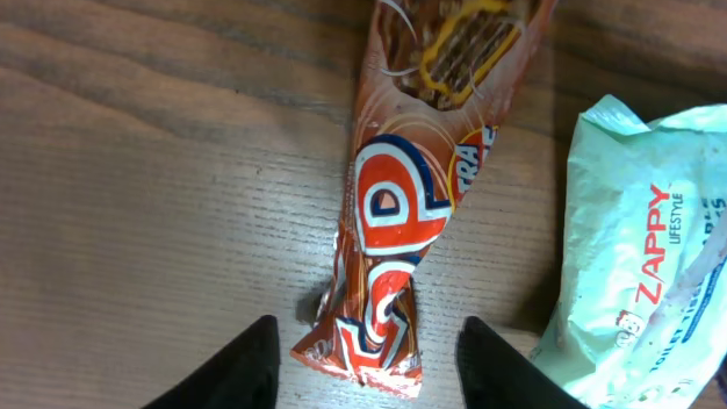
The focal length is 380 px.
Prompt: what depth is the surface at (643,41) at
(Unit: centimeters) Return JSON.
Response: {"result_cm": 11.8}

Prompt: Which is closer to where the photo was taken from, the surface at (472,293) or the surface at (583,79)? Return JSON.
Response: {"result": "surface at (583,79)"}

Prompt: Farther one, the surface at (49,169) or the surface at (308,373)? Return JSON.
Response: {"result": "surface at (308,373)"}

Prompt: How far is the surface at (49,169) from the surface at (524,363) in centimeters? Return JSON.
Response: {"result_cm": 16.7}

